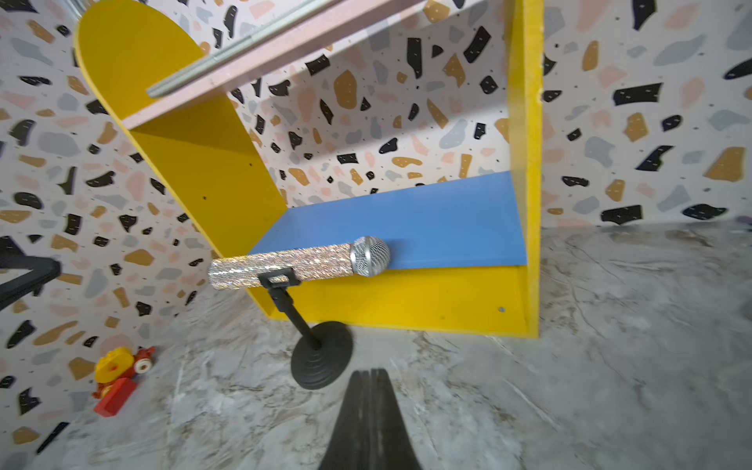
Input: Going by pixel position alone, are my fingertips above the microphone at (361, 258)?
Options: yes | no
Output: no
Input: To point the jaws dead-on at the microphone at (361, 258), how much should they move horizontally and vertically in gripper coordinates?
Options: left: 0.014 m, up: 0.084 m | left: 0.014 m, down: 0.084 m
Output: left: 0.014 m, down: 0.084 m
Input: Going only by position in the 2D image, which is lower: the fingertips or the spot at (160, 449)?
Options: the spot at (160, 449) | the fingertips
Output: the spot at (160, 449)
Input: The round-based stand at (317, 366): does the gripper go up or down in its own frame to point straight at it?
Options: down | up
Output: down
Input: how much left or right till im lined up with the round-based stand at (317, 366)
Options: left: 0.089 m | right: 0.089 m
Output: left: 0.089 m
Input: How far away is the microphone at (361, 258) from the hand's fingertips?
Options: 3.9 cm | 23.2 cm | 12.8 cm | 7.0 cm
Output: 23.2 cm
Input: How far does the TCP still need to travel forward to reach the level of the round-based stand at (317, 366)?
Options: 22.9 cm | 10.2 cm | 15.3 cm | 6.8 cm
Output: 22.9 cm
